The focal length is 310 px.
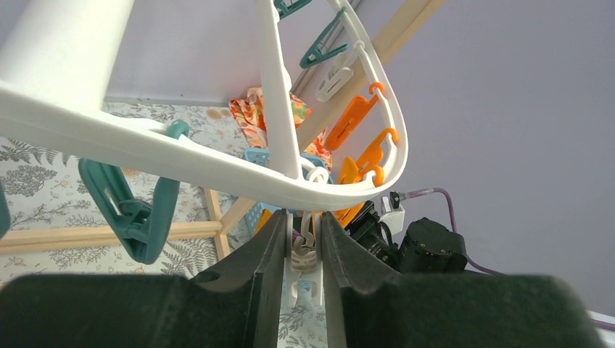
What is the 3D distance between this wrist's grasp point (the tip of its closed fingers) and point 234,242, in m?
0.467

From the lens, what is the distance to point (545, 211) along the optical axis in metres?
0.631

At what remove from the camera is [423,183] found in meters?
0.790

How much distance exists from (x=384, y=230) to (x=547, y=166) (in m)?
0.414

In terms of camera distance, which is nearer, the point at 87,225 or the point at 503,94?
the point at 87,225

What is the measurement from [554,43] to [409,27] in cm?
50.9

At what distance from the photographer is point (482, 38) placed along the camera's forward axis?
2.164 feet

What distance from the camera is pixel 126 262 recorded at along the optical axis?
1.506ft

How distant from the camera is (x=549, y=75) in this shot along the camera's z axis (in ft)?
1.949

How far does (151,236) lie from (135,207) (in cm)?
1.2

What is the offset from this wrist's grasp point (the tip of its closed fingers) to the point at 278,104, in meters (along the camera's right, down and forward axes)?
(-0.012, -0.052, -0.005)

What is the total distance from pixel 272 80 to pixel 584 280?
763mm

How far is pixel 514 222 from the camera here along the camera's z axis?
670 mm

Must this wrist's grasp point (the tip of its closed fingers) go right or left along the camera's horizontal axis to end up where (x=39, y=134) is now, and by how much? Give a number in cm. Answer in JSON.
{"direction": "left", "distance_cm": 6.4}

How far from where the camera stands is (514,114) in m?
0.642

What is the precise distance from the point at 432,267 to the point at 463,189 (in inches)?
17.96

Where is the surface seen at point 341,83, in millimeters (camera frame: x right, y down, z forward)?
(32, -95, 312)

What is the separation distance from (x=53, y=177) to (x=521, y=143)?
860mm

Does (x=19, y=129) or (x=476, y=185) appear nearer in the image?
(x=19, y=129)

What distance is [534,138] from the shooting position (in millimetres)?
625

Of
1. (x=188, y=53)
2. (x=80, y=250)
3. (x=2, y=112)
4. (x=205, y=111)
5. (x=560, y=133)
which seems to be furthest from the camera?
(x=205, y=111)

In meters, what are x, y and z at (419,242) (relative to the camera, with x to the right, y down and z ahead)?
(0.121, 0.072, 0.341)

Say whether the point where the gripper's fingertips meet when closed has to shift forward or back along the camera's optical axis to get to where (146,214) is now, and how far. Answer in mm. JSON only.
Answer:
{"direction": "back", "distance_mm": 36}

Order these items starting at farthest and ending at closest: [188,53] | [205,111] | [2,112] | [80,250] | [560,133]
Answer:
1. [205,111]
2. [188,53]
3. [560,133]
4. [80,250]
5. [2,112]

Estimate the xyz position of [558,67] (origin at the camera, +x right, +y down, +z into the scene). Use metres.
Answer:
(0.473, -0.209, 0.584)

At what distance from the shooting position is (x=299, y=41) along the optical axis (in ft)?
2.777

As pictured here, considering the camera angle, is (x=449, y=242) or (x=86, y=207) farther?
(x=86, y=207)
